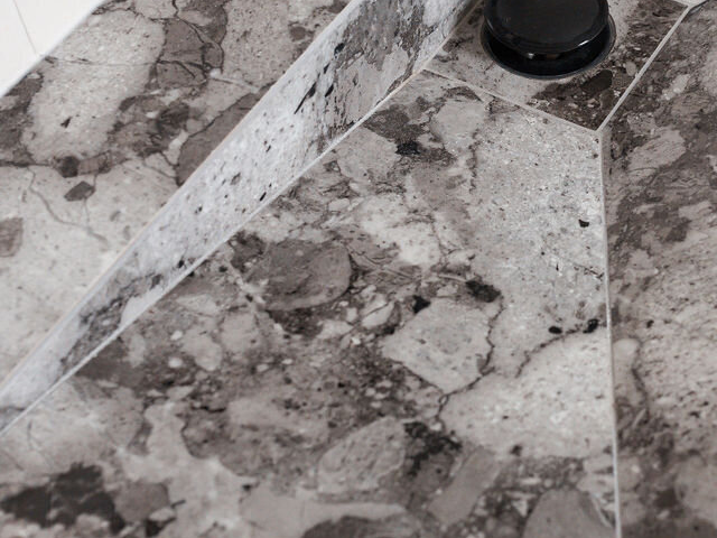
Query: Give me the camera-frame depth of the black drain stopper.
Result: About 109.5 centimeters
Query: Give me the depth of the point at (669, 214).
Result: About 101.9 centimeters
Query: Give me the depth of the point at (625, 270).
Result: About 99.8 centimeters
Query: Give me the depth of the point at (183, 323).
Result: About 95.5 centimeters
